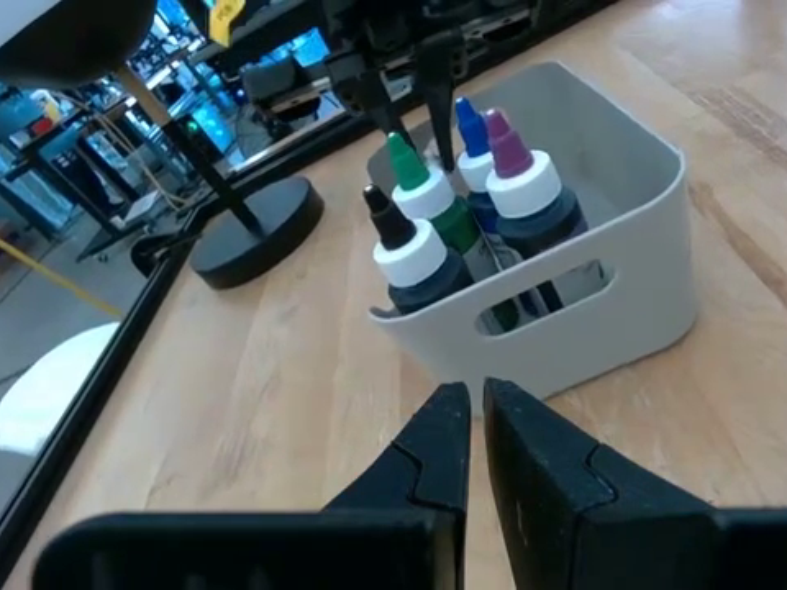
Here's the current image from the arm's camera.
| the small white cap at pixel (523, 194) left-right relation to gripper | right |
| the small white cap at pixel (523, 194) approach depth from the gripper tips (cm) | 12 |
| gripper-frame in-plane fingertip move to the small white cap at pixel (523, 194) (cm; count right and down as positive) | (3, -2) |
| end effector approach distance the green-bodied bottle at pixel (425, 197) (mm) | 148 |
